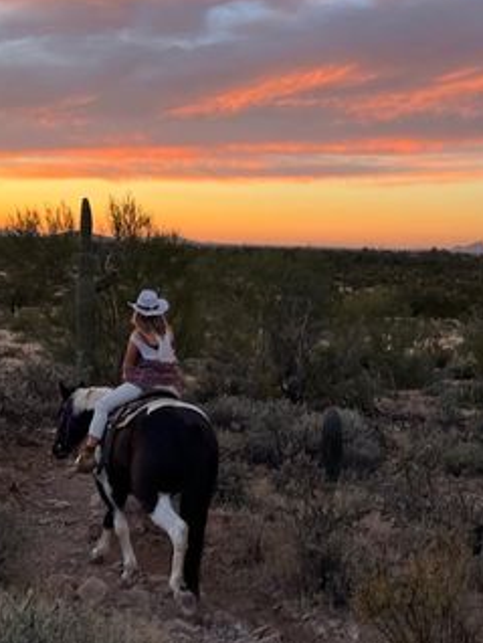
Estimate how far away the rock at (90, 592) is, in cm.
803.9
